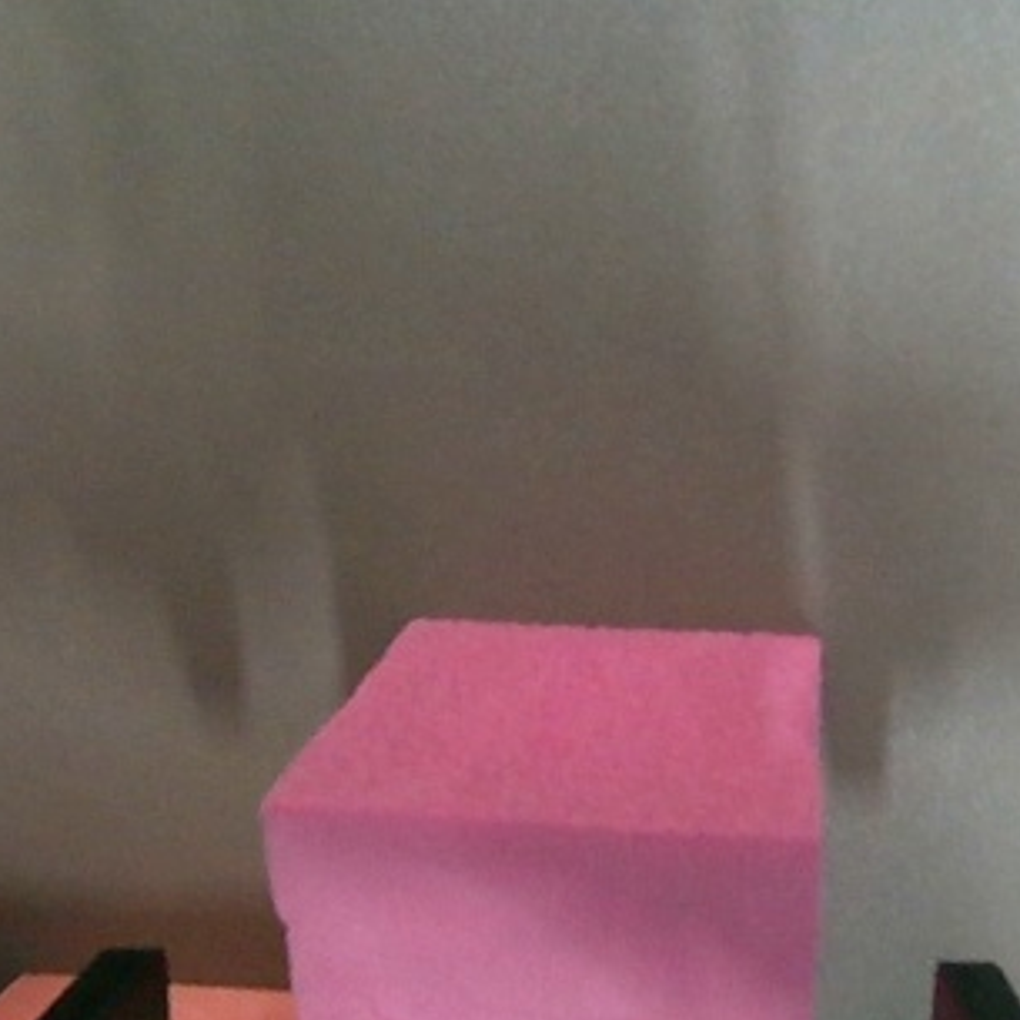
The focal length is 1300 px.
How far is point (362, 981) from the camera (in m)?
0.138
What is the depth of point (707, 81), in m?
0.164
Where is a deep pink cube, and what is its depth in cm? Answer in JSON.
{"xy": [553, 971], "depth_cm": 13.5}
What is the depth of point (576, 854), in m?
0.130
